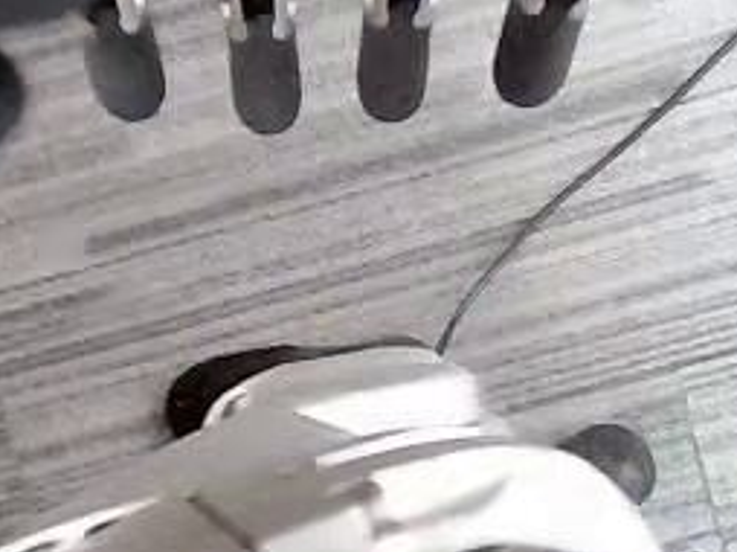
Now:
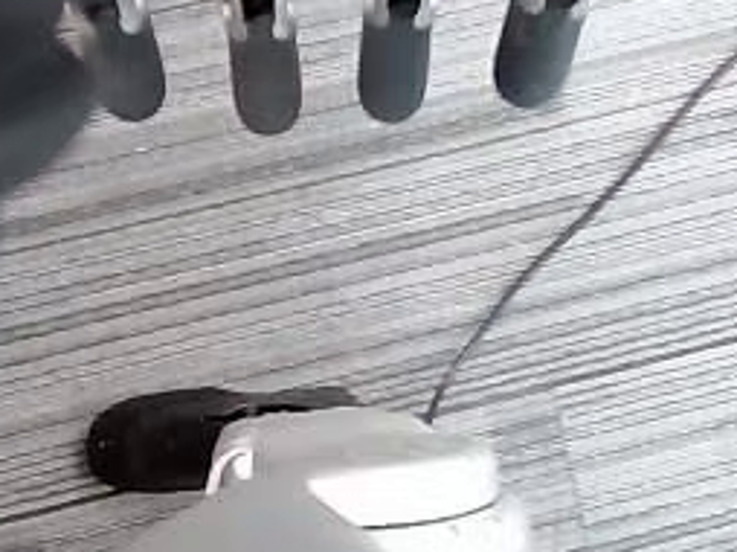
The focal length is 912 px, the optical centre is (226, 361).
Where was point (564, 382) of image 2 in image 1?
[689, 363]
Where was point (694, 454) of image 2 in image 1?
out of view
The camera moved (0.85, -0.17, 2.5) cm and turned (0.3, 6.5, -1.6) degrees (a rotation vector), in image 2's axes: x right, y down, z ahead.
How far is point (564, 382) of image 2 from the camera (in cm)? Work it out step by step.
Same point in image 1: (689, 363)
Lens distortion: small
With the camera's turn undone = (689, 363) rotated by (-0.3, -6.5, 1.6) degrees = (565, 378)
Parallax in y = 378 - 382 = -4 px, too small to triangulate
Estimated depth ~ 59.9 cm
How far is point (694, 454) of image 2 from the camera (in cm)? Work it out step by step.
Same point in image 1: out of view, so can't triangulate
Estimated depth ~ 60.3 cm
